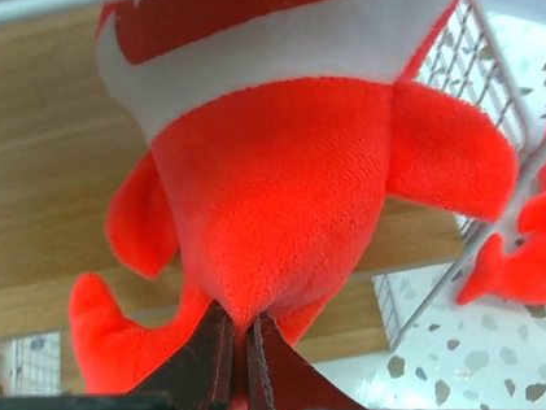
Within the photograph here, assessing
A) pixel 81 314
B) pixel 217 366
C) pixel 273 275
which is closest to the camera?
pixel 217 366

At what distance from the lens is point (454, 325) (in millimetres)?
439

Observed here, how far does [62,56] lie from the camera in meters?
0.276

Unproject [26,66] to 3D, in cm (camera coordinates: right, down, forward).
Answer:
(-13.4, -7.5, 27.6)

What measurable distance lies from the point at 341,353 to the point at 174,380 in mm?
363

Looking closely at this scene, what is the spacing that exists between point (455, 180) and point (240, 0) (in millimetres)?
76

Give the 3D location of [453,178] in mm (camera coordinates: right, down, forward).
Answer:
(50, -7, 147)

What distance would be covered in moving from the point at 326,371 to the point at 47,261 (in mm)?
281

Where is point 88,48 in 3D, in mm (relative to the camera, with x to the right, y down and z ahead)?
(-99, -84, 276)

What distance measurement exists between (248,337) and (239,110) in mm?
61

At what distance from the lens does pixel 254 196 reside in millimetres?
137

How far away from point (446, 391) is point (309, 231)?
344 mm

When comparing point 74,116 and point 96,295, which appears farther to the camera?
point 74,116

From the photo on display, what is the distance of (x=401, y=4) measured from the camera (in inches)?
5.23

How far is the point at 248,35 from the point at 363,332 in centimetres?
34.1

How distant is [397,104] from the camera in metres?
0.150

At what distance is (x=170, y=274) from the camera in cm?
21.2

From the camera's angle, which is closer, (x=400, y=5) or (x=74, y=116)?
(x=400, y=5)

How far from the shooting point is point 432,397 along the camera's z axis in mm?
415

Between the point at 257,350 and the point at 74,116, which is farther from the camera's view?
the point at 74,116

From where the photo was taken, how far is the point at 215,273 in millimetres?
129

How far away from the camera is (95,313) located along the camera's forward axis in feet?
0.493

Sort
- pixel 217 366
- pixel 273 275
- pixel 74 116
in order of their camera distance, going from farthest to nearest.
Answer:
pixel 74 116 > pixel 273 275 > pixel 217 366
